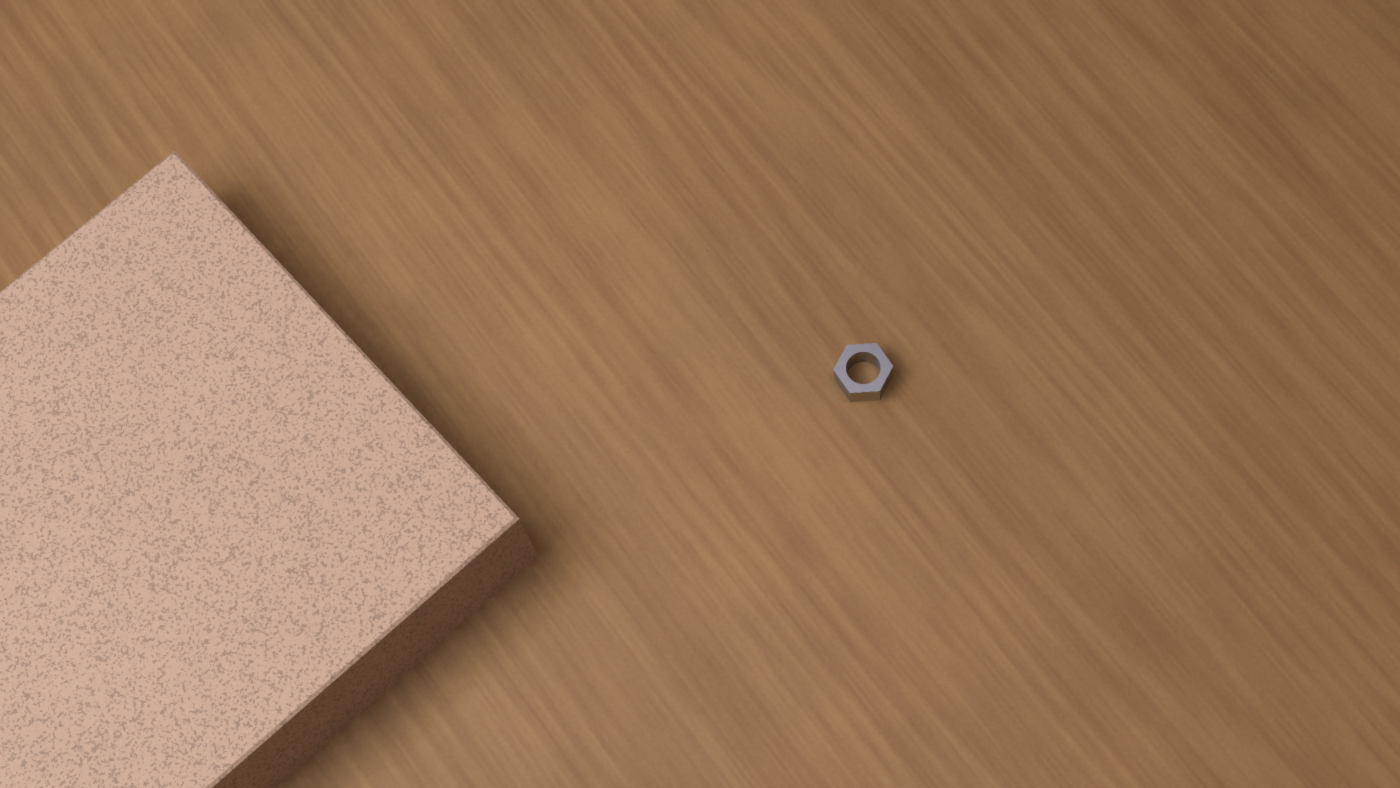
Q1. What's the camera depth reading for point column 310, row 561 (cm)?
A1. 56.1 centimetres

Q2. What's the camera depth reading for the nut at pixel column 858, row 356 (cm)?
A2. 59.8 centimetres

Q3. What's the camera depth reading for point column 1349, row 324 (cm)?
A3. 59.5 centimetres

